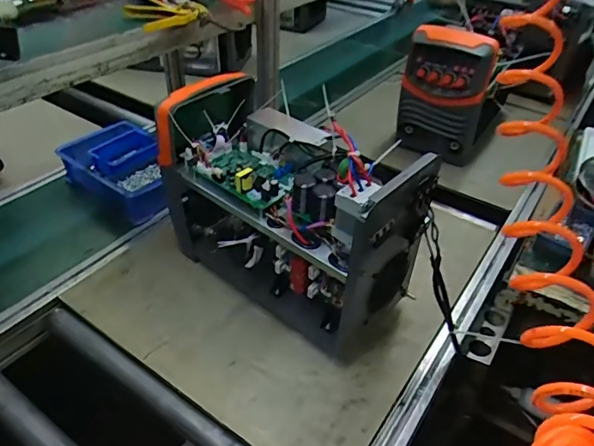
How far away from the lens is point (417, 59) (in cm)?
121.4

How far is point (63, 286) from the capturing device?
2.979ft

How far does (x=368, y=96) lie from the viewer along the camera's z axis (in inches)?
49.86

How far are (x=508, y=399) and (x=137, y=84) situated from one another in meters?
1.38

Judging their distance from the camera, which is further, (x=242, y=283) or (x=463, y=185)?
(x=463, y=185)

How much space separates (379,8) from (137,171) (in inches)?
65.26

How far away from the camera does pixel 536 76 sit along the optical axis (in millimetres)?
532

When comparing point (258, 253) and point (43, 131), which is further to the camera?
point (43, 131)

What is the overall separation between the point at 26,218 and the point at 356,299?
0.78 m

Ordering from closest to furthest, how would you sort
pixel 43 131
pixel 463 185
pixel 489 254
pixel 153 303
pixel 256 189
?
1. pixel 256 189
2. pixel 153 303
3. pixel 489 254
4. pixel 463 185
5. pixel 43 131

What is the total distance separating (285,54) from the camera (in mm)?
1831

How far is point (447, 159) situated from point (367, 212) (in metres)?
0.81

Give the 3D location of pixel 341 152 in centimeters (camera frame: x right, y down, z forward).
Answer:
(7.0, -11.2, 75.9)

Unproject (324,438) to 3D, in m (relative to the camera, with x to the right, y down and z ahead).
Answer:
(0.041, 0.314, 0.698)

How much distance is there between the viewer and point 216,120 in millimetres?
879

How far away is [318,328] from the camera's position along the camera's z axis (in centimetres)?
82.7

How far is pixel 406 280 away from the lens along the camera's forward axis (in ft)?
2.82

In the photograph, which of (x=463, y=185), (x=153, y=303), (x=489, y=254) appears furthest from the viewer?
(x=463, y=185)

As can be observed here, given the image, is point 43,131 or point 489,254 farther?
point 43,131

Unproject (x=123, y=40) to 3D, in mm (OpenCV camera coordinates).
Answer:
(-298, -313, 821)

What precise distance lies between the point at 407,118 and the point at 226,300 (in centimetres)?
71.8

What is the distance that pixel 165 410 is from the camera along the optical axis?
2.468 feet

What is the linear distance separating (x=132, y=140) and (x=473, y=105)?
83.7cm
